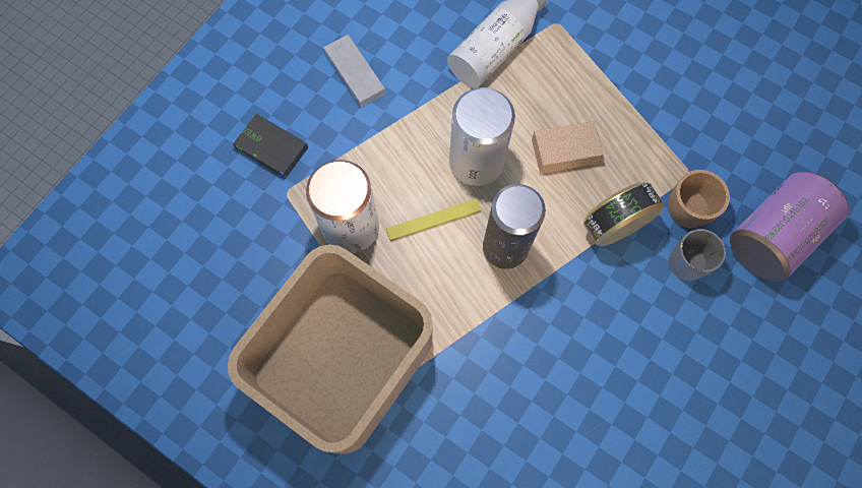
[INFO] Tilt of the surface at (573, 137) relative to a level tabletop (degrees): 0°
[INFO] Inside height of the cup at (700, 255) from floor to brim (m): 0.045 m
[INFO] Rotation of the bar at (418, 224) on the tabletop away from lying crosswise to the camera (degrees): 19°
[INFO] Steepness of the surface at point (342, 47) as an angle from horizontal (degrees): 0°
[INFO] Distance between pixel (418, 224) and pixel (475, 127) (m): 0.147 m
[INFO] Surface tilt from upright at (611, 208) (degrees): 57°
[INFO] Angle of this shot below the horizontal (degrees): 72°
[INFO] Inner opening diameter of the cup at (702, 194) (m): 0.052 m
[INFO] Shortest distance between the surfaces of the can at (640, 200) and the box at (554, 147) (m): 0.059 m
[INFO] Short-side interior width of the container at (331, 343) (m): 0.135 m
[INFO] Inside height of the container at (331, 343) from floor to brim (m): 0.079 m
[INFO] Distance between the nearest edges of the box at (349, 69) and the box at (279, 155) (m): 0.082 m
